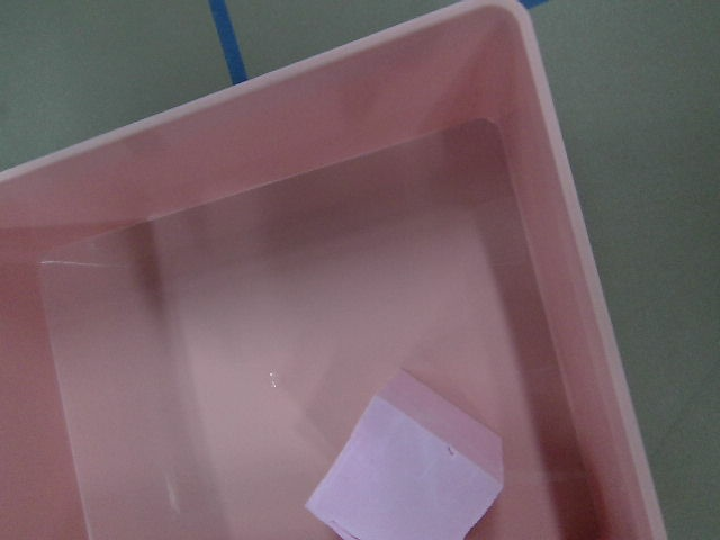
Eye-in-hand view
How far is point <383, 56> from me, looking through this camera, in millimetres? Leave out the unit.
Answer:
190
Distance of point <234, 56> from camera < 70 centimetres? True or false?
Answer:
True.
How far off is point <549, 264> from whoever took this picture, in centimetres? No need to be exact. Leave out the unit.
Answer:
24
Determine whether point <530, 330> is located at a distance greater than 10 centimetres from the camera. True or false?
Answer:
True.
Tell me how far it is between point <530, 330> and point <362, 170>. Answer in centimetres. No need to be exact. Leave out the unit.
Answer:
12
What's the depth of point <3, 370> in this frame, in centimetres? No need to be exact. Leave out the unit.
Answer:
31
